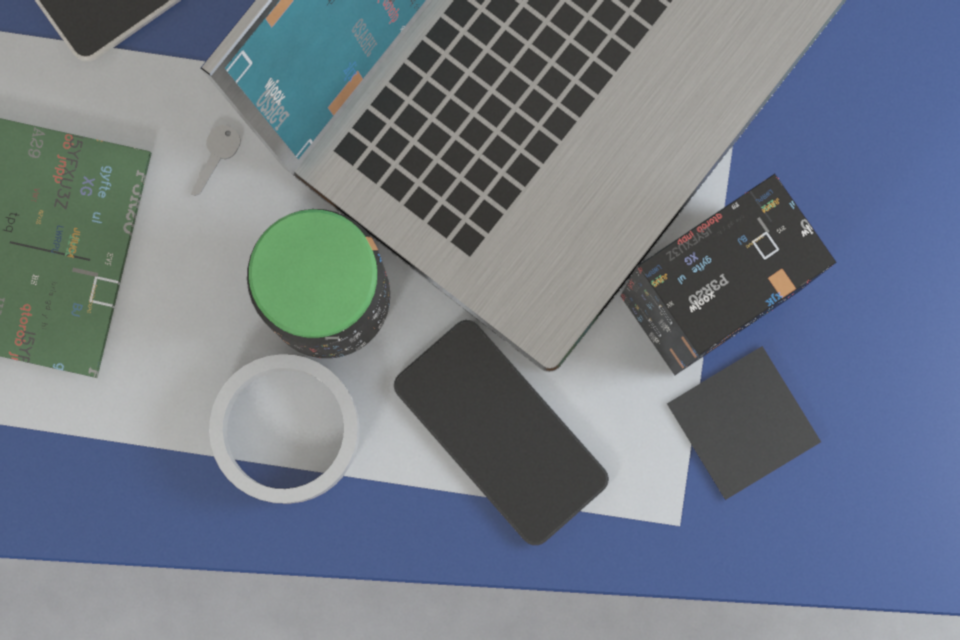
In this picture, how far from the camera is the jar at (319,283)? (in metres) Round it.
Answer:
1.2 m
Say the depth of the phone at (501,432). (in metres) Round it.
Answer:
1.4 m
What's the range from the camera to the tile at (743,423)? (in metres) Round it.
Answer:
1.4 m
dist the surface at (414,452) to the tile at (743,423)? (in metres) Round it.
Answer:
0.2 m
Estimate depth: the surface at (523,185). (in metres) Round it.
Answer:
1.4 m
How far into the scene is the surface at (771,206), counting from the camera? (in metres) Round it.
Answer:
1.2 m
